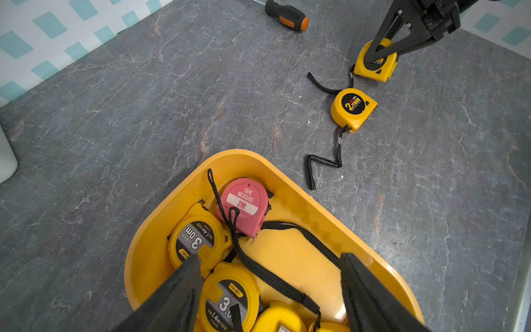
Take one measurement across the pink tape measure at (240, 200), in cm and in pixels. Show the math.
True size ≈ 5.7 cm
Opposite edges: (224, 190), (264, 216)
Apparent size = √((264 − 224)² + (216 − 190)²) = 48 px
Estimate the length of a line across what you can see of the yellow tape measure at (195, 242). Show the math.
True size ≈ 5.8 cm
Opposite edges: (176, 225), (218, 263)
Apparent size = √((218 − 176)² + (263 − 225)²) = 57 px
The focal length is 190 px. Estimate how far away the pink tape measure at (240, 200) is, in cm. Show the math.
Distance = focal length × true size ÷ apparent size = 190 × 5.7 ÷ 48 = 22.6 cm
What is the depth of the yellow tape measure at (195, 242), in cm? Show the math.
Distance = focal length × true size ÷ apparent size = 190 × 5.8 ÷ 57 = 19.3 cm
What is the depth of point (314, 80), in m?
0.315
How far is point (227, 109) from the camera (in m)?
0.299
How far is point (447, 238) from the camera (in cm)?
22.8
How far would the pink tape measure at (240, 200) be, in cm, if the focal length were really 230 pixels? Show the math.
Distance = focal length × true size ÷ apparent size = 230 × 5.7 ÷ 48 = 27.3 cm
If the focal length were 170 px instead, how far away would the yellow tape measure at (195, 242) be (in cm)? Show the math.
Distance = focal length × true size ÷ apparent size = 170 × 5.8 ÷ 57 = 17.3 cm
